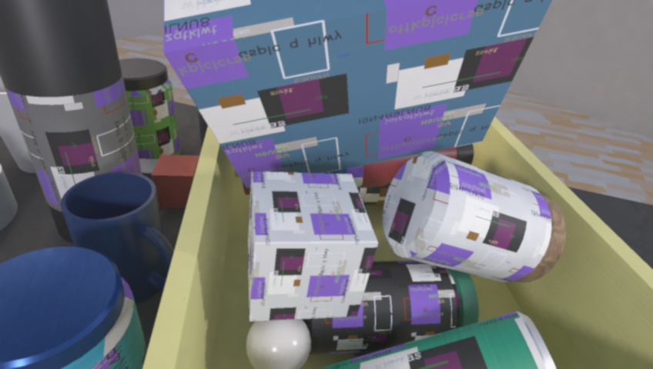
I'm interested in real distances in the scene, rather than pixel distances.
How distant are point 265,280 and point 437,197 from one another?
0.12 metres

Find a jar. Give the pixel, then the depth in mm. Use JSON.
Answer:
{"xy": [471, 221], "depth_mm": 264}

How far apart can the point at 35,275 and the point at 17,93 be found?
0.18 m

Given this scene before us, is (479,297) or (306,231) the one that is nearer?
(306,231)

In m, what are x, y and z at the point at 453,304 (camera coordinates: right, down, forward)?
(0.093, 0.088, 0.301)

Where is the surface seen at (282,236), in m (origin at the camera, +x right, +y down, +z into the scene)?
(-0.025, 0.029, 0.231)

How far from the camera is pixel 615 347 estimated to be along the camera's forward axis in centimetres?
27.7

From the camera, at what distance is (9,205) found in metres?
0.42

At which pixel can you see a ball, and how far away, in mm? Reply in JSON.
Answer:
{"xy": [278, 344], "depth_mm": 257}

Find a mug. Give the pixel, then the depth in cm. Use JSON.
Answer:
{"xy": [122, 229], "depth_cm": 30.9}

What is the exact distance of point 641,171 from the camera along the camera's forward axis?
224.6 cm

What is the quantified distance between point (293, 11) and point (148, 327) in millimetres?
270

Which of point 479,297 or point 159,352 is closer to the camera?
point 159,352

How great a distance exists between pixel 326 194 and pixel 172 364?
0.13 meters

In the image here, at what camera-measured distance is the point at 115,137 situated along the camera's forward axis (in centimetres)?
36.6

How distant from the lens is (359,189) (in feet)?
1.49

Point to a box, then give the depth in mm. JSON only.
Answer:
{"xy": [307, 246], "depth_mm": 231}

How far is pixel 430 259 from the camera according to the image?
28.0 centimetres

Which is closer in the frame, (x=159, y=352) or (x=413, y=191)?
(x=159, y=352)

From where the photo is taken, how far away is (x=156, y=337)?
0.20m

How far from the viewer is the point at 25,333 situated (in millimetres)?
190
